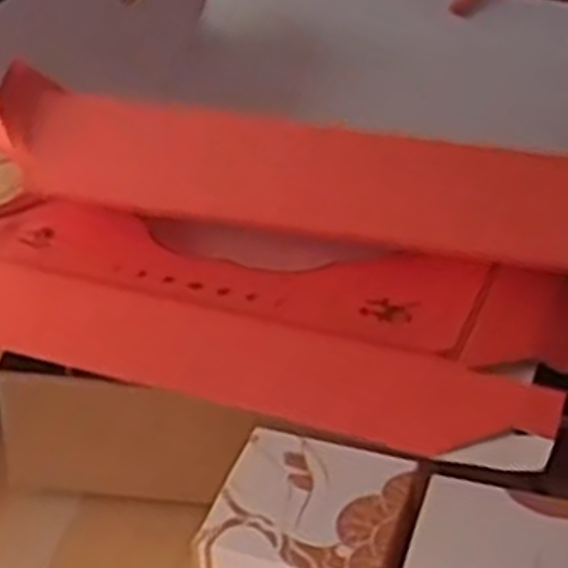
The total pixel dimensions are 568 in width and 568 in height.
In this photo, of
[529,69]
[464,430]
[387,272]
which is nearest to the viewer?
[464,430]

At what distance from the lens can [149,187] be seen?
688 millimetres

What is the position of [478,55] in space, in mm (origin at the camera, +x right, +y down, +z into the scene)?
(185, -218, 1084)

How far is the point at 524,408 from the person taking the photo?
23.76 inches

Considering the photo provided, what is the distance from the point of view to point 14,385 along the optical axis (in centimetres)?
64.6

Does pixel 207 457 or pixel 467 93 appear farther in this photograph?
pixel 467 93

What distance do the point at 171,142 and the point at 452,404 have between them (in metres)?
0.221

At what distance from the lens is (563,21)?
1061 mm

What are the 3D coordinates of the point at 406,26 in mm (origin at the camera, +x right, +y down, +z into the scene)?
(116, -244, 1077)

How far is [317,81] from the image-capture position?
43.17 inches

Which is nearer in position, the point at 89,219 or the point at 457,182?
the point at 457,182

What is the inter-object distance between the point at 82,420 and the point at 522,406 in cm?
24.8

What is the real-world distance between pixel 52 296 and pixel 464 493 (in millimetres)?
274

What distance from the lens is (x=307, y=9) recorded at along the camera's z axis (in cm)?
105.5

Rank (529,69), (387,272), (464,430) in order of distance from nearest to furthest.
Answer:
(464,430), (387,272), (529,69)

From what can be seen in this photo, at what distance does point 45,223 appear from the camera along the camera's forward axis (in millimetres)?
747

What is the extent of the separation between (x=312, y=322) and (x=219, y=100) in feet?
1.677

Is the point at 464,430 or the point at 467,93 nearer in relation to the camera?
the point at 464,430

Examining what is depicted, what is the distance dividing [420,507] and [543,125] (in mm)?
632

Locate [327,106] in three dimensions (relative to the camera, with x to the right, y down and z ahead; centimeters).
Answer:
(4.3, -17.4, 111.4)

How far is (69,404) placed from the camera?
0.651 meters

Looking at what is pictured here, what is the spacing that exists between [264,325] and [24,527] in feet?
0.604

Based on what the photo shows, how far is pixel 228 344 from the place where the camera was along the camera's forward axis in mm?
639
